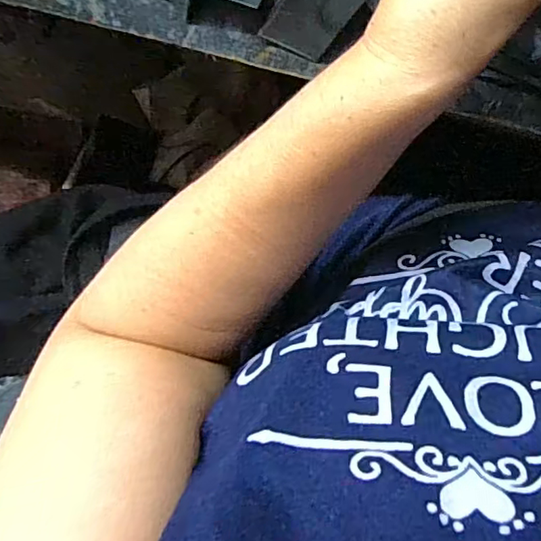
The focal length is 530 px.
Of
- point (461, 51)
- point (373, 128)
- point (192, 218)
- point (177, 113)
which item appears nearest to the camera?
point (461, 51)

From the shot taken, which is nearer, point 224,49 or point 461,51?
point 461,51

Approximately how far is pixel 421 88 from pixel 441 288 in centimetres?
12.4

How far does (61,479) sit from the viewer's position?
8.68 inches

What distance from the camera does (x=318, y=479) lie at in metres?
0.188

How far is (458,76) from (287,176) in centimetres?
7.8

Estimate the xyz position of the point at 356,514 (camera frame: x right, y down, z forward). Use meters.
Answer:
(0.029, 0.072, 0.179)

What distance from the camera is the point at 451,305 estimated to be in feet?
0.855

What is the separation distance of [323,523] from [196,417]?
87 mm

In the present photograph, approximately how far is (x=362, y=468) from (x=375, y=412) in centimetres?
2.1

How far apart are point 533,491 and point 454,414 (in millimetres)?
34

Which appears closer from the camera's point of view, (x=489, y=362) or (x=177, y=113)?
(x=489, y=362)

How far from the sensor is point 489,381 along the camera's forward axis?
0.206m

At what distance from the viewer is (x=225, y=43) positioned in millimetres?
256

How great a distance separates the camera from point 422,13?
149mm

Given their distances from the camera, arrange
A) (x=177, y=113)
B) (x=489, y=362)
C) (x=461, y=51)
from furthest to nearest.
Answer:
(x=177, y=113) > (x=489, y=362) > (x=461, y=51)

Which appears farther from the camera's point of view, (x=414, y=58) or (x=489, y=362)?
(x=489, y=362)

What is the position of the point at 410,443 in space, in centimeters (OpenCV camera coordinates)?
(5.0, 5.7, 19.1)

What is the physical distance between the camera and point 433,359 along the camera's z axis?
21.5cm

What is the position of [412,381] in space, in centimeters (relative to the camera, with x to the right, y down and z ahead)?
(5.6, 4.1, 20.9)

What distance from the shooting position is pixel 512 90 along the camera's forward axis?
0.232 metres

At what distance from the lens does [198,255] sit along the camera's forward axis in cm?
24.3

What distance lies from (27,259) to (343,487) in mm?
362
